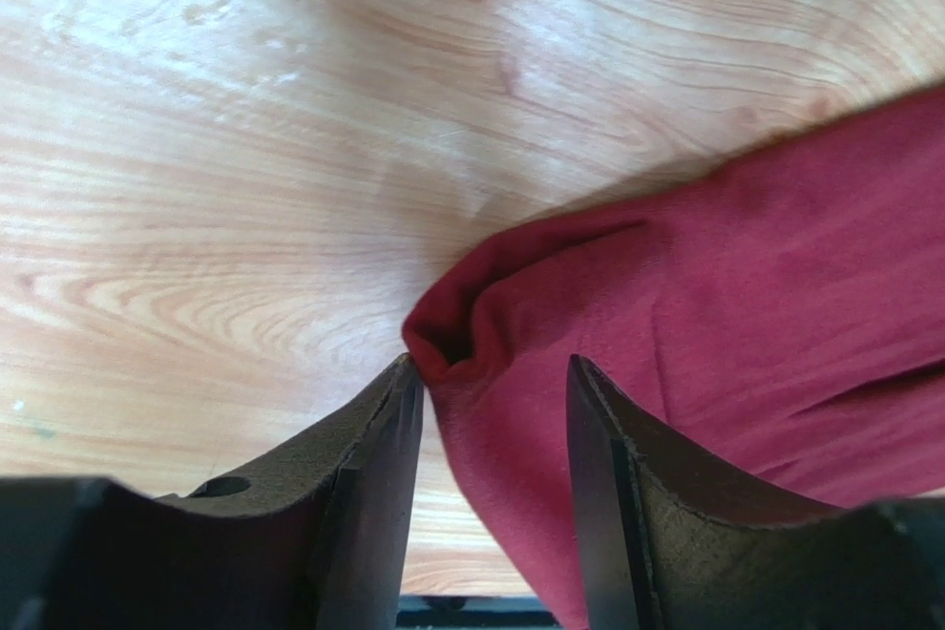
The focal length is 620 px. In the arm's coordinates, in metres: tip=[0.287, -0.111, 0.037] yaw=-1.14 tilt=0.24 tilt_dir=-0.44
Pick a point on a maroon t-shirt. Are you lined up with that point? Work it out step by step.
Maroon t-shirt: pixel (854, 258)
Going straight down, the gripper lands at: (484, 325)
Offset right in the image: about 0.115 m
Offset up in the image: about -0.001 m
Image right, in the arm's axes = (cos(yaw), sin(yaw)) = (cos(-1.14), sin(-1.14)) = (0.418, -0.909)
Image up, in the arm's axes = (-sin(yaw), cos(yaw)) = (0.909, 0.418)
Move = offset right * image right + offset up * image up = 0.115 * (0.418, -0.909) + (-0.001) * (0.909, 0.418) = (0.047, -0.105) m
Target = tip + move = (0.287, -0.111) + (0.047, -0.105) = (0.334, -0.216) m
Distance to move = sqrt(0.047^2 + (-0.105)^2) = 0.115 m
Lined up (within 0.02 m)? 0.115 >= 0.02, so no
